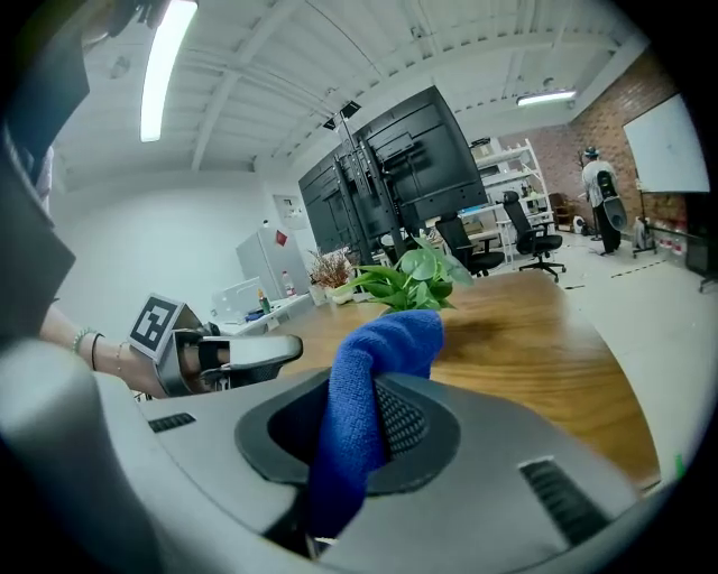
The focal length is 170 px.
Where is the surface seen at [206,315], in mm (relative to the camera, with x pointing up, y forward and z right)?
(-317, 1475, -1614)

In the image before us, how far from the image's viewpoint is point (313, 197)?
3.950 feet

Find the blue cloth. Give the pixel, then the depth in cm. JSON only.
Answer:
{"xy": [365, 409], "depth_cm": 7.6}

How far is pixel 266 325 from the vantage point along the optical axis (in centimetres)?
105.0

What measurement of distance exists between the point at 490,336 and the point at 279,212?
2.732 m

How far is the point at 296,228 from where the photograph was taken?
247.3 cm

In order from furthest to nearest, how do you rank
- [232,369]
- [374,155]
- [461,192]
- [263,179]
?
[263,179] > [374,155] > [461,192] > [232,369]

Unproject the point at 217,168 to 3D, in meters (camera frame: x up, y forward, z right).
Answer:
(1.622, 1.650, -1.909)

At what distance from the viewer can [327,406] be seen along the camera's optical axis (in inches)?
3.14

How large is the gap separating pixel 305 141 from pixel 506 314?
3204mm

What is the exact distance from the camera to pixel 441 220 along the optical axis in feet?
6.048

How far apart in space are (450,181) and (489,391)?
85.5 cm

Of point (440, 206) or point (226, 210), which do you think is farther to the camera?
point (226, 210)

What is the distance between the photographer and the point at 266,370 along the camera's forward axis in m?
0.166

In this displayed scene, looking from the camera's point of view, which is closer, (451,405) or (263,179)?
(451,405)

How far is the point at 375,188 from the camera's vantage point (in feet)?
2.781

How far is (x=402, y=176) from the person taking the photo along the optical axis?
2.575 feet

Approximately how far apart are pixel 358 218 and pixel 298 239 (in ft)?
6.044
